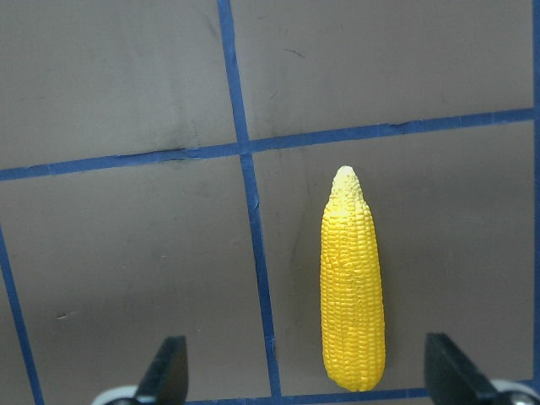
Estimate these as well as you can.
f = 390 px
Roughly how far is the surface at (264, 145) from the corn near (352, 286) in the actual scene?
135 mm

depth from camera for the surface at (404, 269)
341 mm

Measure the surface at (404, 269) to the surface at (180, 89), straight line.
246 mm

Length of the straight line joining the surface at (382, 328) and the surface at (26, 122)?
349 mm

The surface at (395, 108) from the surface at (107, 99), distance?
240 mm

Tell me how far into the scene the corn near (352, 286) sits, measured from the camera.
299 mm

If I'm looking through this camera, how far away is the surface at (264, 145)?
329 mm

